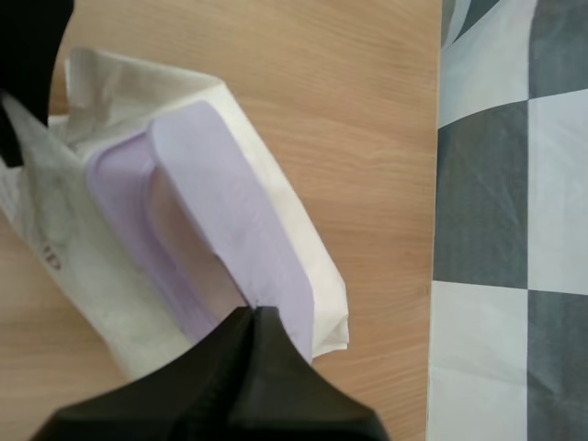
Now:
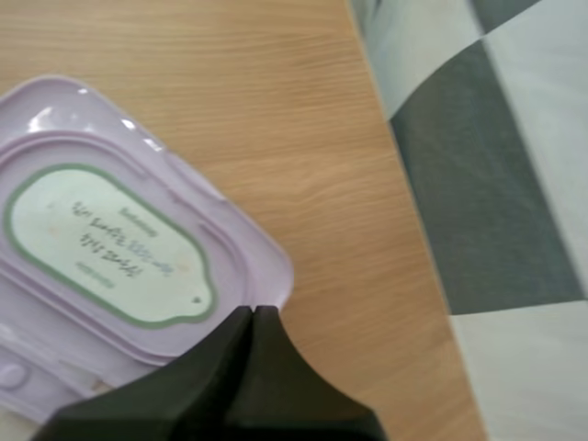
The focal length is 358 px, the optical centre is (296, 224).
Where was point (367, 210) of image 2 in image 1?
[405, 189]
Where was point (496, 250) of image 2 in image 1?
[481, 244]
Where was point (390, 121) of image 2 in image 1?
[437, 131]
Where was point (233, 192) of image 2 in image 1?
[330, 142]
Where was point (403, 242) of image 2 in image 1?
[420, 219]
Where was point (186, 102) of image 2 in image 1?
[318, 66]
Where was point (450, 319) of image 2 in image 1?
[431, 282]
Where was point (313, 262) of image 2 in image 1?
[363, 210]
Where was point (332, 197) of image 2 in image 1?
[387, 171]
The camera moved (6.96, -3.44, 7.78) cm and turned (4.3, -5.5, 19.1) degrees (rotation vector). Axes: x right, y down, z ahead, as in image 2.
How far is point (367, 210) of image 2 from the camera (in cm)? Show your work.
In image 1: (405, 189)
Lens distortion: small
With the camera's turn undone = (405, 189) rotated by (-4.3, 5.5, -19.1) degrees = (428, 175)
Shift in x = 428 - 367 = 61 px
Pixels from centre = 428 - 296 = 132 px
Depth = (focal length × move right - pixels from centre × move ahead) / shift = (358 × 6.96 - 132 × 7.78) / 61 = (2491.68 - 1026.96) / 61 = 1464.72 / 61 = 24.0 cm
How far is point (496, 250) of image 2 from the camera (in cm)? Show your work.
In image 1: (481, 244)
Lens distortion: small
With the camera's turn undone = (481, 244) rotated by (-4.3, 5.5, -19.1) degrees = (527, 201)
Shift in y = 201 - 250 = -49 px
Pixels from centre = 201 - 224 = -23 px
Depth = (focal length × move down - pixels from centre × move ahead) / shift = (358 × (-3.44) - (-23) × 7.78) / (-49) = (-1231.52 - (-178.94)) / (-49) = -1052.58 / (-49) = 21.5 cm
